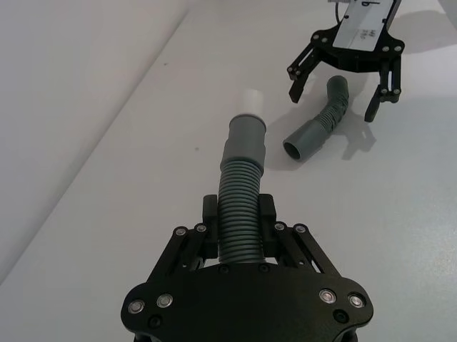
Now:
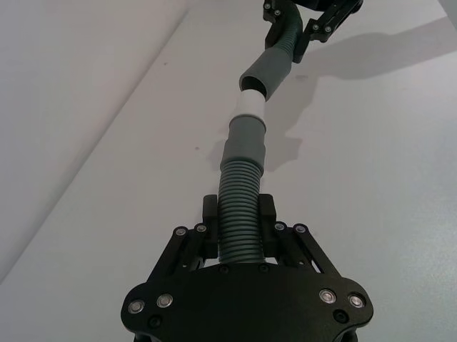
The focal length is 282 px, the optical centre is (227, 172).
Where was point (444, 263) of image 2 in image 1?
[444, 263]
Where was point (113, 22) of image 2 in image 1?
[114, 23]
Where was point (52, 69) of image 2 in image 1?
[53, 71]
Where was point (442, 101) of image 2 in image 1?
[442, 101]
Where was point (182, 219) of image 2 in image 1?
[183, 220]
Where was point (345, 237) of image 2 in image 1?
[345, 238]
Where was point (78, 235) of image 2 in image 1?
[81, 237]
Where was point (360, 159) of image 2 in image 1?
[360, 160]
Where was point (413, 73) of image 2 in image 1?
[413, 72]
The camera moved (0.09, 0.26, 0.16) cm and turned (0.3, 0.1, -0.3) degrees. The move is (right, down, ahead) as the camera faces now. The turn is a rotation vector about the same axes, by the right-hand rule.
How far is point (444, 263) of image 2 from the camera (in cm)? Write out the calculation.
In image 1: (444, 263)
Lens distortion: small
Corrected for the turn = (444, 263) rotated by (-0.3, -0.1, 0.3) degrees = (443, 266)
Shift in y = 266 − 263 = 3 px, too small to triangulate
Depth ≈ 19.4 cm
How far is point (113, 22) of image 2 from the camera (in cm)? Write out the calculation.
In image 1: (114, 23)
Lens distortion: small
Corrected for the turn = (114, 23) rotated by (-0.3, -0.1, 0.3) degrees = (115, 24)
Shift in x = 115 − 113 = 2 px, too small to triangulate
Depth ≈ 40.3 cm
